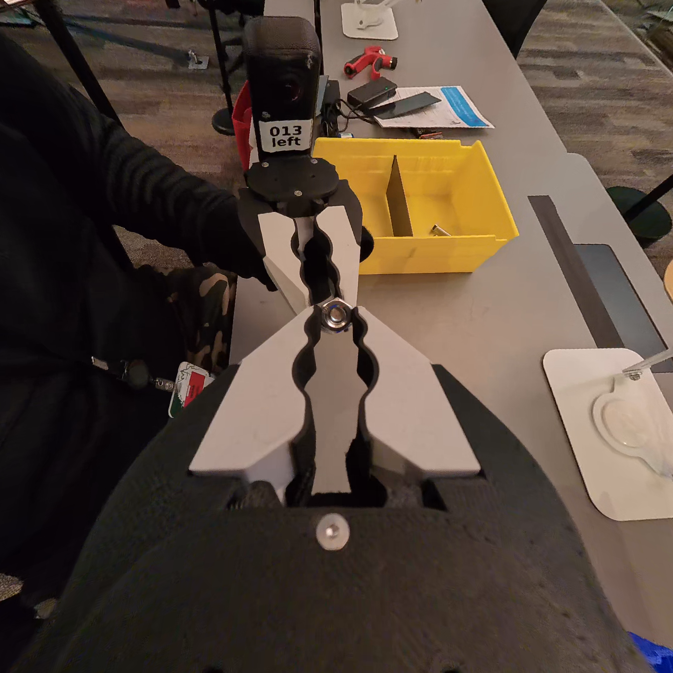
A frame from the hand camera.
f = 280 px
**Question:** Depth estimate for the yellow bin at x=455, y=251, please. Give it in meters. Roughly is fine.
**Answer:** 0.43 m

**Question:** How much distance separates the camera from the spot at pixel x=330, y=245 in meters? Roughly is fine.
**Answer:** 0.20 m

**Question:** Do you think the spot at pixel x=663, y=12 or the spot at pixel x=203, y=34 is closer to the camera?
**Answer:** The spot at pixel x=203, y=34

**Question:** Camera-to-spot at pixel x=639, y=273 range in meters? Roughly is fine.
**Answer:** 0.52 m

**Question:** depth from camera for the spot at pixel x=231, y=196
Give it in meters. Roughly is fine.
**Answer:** 0.33 m

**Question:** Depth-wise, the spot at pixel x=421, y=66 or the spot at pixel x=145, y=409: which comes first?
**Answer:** The spot at pixel x=145, y=409

